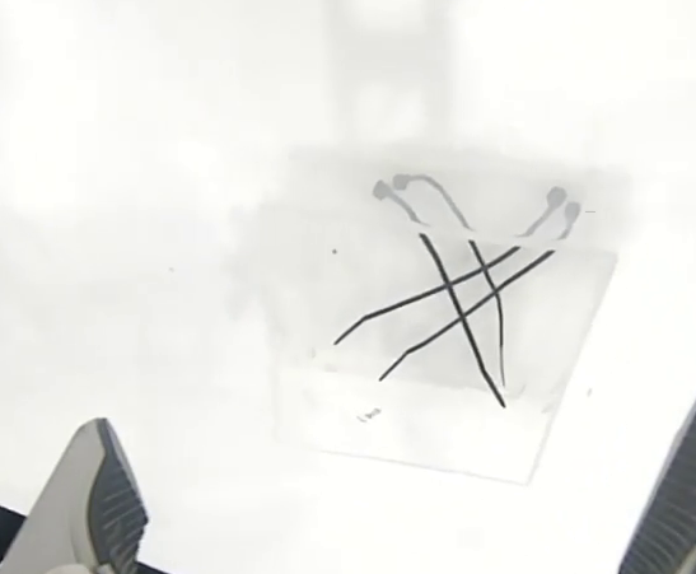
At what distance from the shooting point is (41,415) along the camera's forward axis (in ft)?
0.921

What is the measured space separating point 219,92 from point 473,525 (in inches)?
8.47

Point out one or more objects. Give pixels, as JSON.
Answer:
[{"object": "clear square sheet", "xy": [556, 392]}]

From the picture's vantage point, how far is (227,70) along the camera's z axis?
180mm

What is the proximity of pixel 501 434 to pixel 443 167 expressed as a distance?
0.377 feet

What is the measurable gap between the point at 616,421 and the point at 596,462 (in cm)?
2.5

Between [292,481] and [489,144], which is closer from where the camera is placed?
[489,144]

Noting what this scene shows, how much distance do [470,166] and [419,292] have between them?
0.047m

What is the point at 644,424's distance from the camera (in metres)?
0.210

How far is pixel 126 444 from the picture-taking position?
0.280m

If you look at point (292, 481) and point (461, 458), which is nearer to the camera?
point (461, 458)

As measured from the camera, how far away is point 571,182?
17.2 centimetres

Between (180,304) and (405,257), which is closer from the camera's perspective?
(405,257)

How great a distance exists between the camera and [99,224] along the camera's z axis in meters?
0.217

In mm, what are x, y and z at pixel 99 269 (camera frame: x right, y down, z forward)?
(-93, -4, 227)

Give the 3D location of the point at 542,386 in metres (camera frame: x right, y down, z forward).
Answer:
(0.076, 0.040, 0.211)

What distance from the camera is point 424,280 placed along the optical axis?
0.200 m

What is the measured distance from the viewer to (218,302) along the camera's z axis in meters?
0.223
